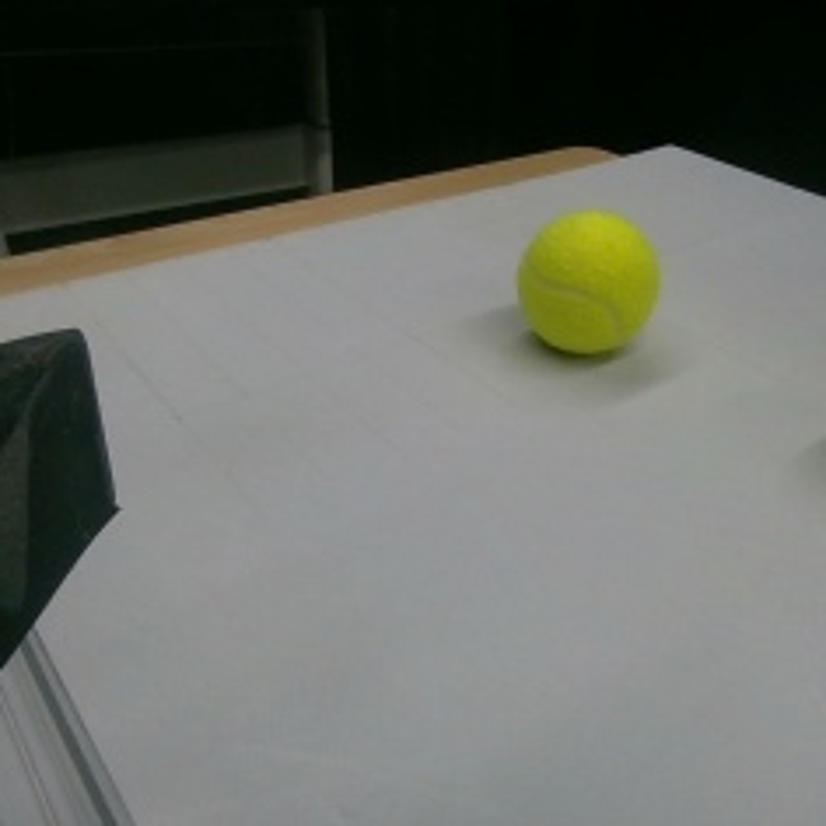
How far is the tennis ball at (589, 264) from me, looking through this camera in millimeters? No need to be exact. 330
I'm wondering whether the tennis ball at (589, 264) is less wide than 30 millimetres. Return a boolean. false
